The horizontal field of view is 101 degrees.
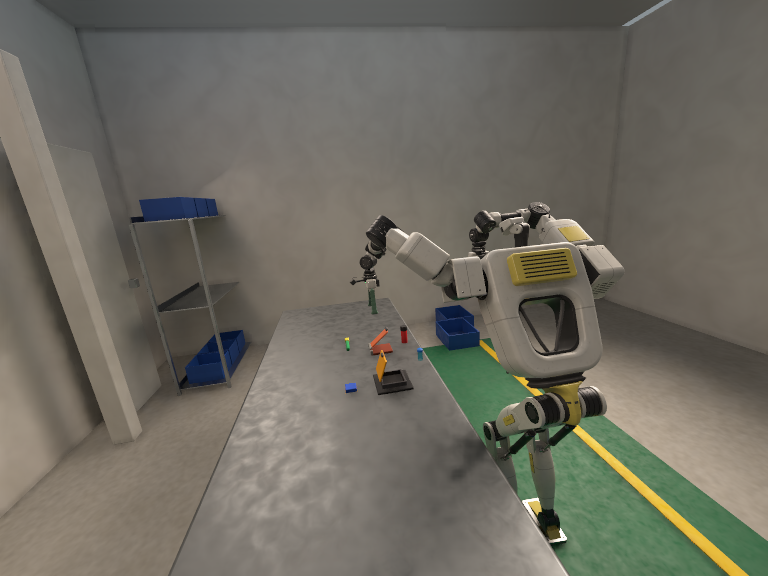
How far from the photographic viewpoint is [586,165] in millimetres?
4113

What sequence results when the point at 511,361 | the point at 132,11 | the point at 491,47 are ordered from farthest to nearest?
the point at 491,47 → the point at 132,11 → the point at 511,361

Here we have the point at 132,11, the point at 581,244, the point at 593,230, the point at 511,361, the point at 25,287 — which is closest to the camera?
the point at 511,361

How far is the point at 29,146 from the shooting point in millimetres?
1863

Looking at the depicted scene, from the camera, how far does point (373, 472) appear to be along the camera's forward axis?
3.196 ft

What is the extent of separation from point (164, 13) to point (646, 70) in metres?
5.052

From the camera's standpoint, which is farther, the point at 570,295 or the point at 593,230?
the point at 593,230

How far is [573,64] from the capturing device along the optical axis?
3.768 m

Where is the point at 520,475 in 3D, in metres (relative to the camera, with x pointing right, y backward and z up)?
(0.803, -1.857, -1.103)

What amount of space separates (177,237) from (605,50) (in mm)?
5469

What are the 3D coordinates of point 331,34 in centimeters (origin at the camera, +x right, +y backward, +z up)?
(-54.6, -328.7, 263.8)

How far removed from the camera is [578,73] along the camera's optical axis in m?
3.804

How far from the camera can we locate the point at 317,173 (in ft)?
11.804

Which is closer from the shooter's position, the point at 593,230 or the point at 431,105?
the point at 431,105

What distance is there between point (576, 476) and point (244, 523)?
183.4 centimetres

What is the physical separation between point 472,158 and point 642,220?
2.232 m

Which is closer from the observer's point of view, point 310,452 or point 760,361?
point 310,452

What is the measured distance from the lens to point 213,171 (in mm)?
3419

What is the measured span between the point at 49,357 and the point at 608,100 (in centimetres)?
618.9

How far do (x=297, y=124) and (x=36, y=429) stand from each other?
3.347 metres

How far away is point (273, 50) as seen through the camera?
323.8 cm

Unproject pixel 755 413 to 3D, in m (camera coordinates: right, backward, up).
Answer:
(2.583, -2.196, -0.873)

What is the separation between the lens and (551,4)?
10.473ft
